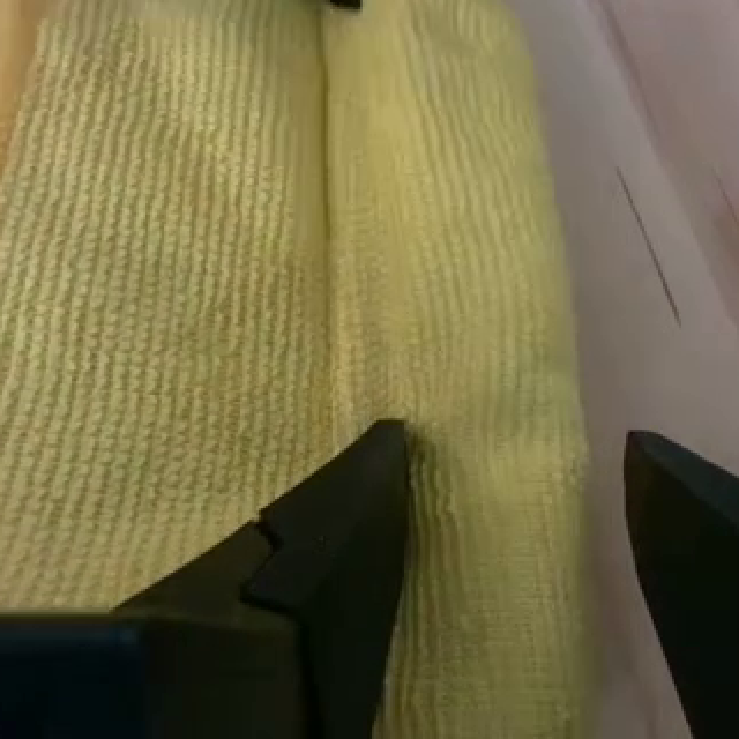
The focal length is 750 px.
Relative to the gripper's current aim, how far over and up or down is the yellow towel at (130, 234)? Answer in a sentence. In the wrist camera view, aligning the jaws with the yellow towel takes a move of 6.0 centimeters left and 2.9 centimeters up.
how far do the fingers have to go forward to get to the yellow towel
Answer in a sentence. The forward offset of the yellow towel from the gripper's fingertips along the gripper's axis is 1.9 centimeters.
